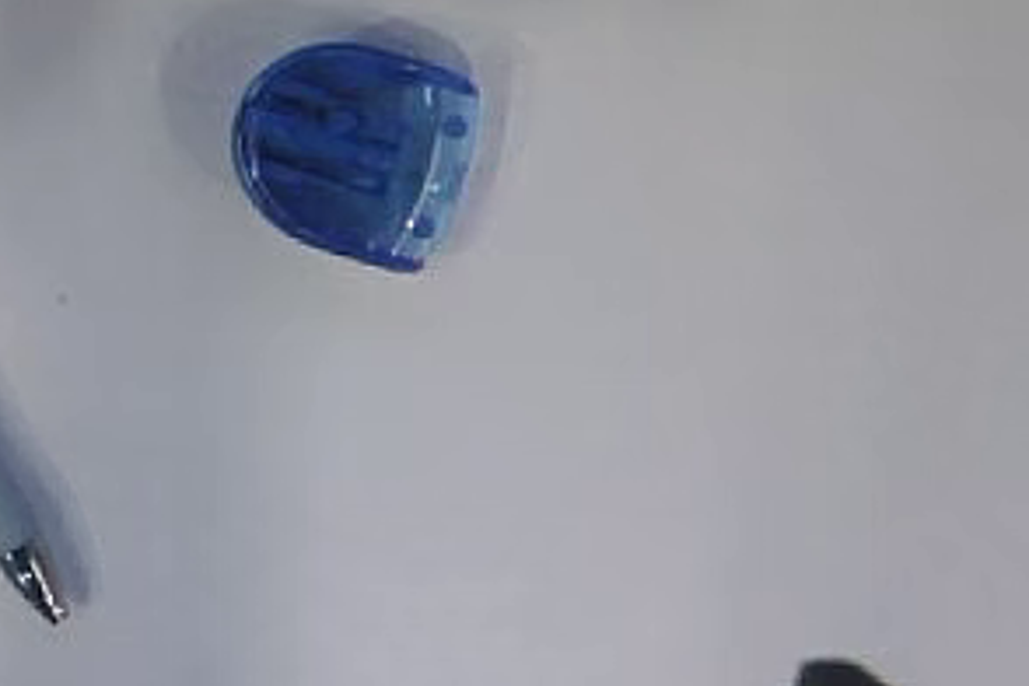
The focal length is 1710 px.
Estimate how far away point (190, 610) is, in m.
0.32
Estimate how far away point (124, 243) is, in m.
0.31
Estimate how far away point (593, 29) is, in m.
0.31
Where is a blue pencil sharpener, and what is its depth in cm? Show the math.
Position in the image: (362, 155)
Opposite edges: (236, 109), (466, 183)
Size in the image = sqrt((466 - 236)**2 + (183 - 109)**2) = 242 px
Actual size ~ 4.2 cm
Depth = focal length * actual size / size in the image = 1710 * 4.2 / 242 = 29.7 cm
